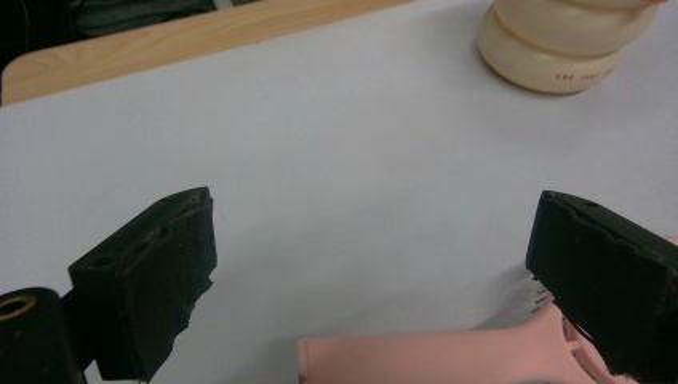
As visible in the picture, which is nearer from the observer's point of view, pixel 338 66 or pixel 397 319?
pixel 397 319

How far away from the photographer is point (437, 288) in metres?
0.173

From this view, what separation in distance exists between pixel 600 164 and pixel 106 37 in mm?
412

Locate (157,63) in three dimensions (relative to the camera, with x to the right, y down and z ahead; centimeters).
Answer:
(-15.4, -11.0, 29.4)

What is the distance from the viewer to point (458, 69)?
26.9cm

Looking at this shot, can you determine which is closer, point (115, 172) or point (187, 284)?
point (187, 284)

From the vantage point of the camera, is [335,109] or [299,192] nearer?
[299,192]

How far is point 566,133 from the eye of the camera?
235mm

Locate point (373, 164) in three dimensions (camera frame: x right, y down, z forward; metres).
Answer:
(0.022, -0.017, 0.215)

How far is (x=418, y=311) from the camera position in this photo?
0.167 metres

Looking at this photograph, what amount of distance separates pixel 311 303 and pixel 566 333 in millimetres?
110

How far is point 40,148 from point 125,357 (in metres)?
0.222

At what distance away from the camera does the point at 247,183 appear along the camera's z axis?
20.5cm

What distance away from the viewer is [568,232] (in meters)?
0.079

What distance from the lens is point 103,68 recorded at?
0.953ft

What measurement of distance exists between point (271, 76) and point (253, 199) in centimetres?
10.9

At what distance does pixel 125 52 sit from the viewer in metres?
0.303

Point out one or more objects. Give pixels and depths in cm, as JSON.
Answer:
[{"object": "pink handle", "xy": [432, 360], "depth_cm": 12.6}]
